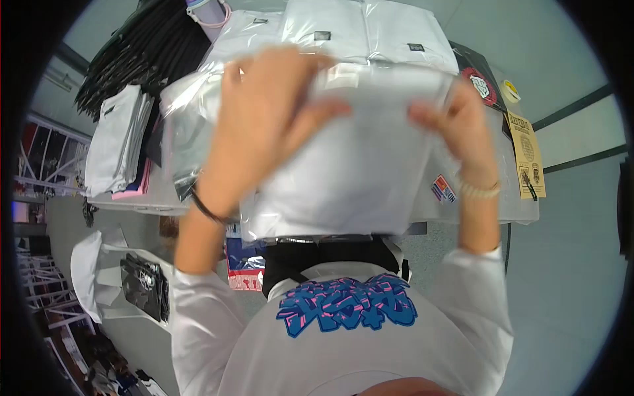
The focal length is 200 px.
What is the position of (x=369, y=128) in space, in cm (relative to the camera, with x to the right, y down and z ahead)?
(3.9, -6.8, 16.1)

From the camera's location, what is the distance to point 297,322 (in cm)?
20.6

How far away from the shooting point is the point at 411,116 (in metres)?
0.147

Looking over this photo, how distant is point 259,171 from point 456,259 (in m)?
0.311

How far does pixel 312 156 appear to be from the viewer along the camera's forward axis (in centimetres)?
19.7

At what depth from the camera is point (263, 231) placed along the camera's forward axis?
0.400 metres

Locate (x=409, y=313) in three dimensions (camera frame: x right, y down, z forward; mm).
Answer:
(103, 126, 203)

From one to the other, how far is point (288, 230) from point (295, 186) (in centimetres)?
18.1

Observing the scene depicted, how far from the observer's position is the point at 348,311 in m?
0.219

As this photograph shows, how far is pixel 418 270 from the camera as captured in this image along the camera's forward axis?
1.041m

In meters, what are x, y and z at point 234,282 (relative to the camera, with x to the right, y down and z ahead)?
(-0.495, 0.411, 0.991)

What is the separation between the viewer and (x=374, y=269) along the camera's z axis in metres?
0.477

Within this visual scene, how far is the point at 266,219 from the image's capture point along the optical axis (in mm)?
398

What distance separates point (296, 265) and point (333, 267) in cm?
11.5

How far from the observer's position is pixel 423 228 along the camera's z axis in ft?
3.112
